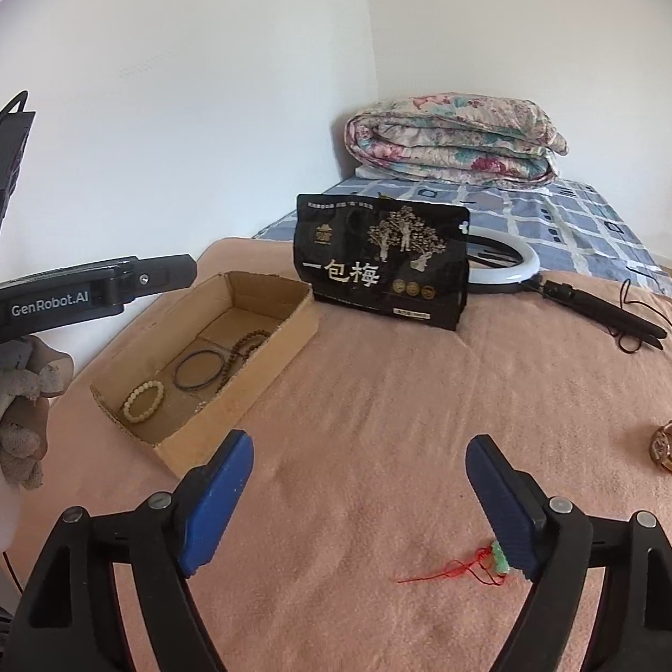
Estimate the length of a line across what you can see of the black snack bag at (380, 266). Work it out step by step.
Real size ~ 14.7 cm
Endpoints: (375, 313), (388, 198)
Apparent size = sqrt((388 - 375)**2 + (313 - 198)**2) = 116 px
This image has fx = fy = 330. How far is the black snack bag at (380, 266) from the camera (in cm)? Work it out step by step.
Distance = focal length * real size / apparent size = 330 * 14.7 / 116 = 41.8 cm
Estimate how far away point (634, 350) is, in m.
0.335
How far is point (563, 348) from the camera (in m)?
0.359
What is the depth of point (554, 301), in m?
0.430
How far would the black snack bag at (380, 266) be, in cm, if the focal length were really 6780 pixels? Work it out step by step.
Distance = focal length * real size / apparent size = 6780 * 14.7 / 116 = 859.2 cm
